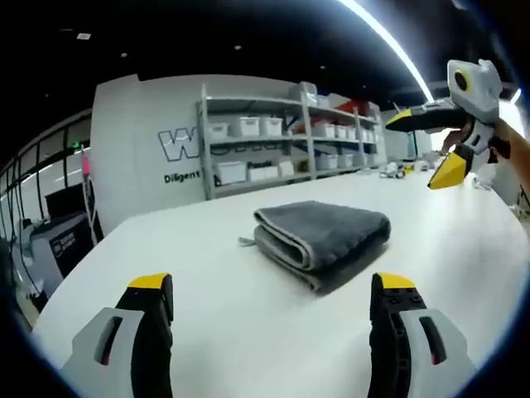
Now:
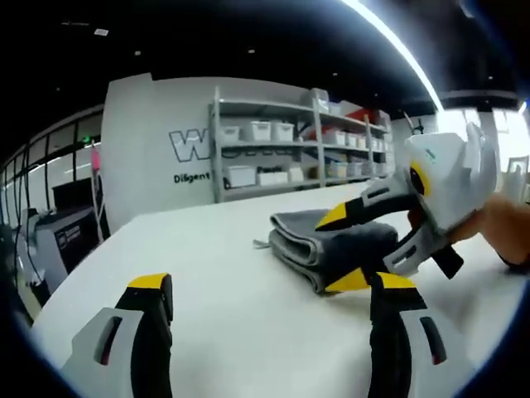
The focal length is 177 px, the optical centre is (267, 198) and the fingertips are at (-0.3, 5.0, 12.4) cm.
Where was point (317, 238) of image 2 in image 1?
[305, 232]
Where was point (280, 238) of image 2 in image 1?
[266, 234]
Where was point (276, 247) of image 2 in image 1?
[262, 244]
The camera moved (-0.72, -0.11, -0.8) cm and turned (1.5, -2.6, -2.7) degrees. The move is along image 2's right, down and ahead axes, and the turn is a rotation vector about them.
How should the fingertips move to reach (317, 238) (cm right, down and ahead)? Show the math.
Same point in image 1: (305, 232)
Lens distortion: small
With the camera's turn undone = (305, 232) rotated by (-1.5, 2.6, 2.7) degrees = (312, 239)
Parallax in x = 312 - 317 = -5 px, too small to triangulate
Depth by eye: about 20.2 cm
Right of the camera: about 5.9 cm
Down from the camera: about 4.7 cm
Offset = (right, down, depth) - fingertips = (5.9, 4.7, 20.2) - (-0.3, 5.0, 12.4) = (6.2, -0.3, 7.8) cm
Would closing now pinch that exact spot? no
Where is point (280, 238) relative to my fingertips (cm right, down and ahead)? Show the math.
Same point in image 1: (266, 234)
Lens distortion: small
With the camera's turn undone = (266, 234) rotated by (-1.5, 2.6, 2.7) degrees = (272, 239)
Parallax in x = 272 - 280 = -8 px, too small to triangulate
Depth by eye: about 27.1 cm
Right of the camera = (x - centre x) * depth / focal length = (280 - 267) * 27.1 / 177 = 2.0 cm
Down from the camera = (y - centre y) * depth / focal length = (238 - 198) * 27.1 / 177 = 6.1 cm
Offset = (right, down, depth) - fingertips = (2.0, 6.1, 27.1) - (-0.3, 5.0, 12.4) = (2.3, 1.1, 14.7) cm
Would closing now pinch that exact spot? no
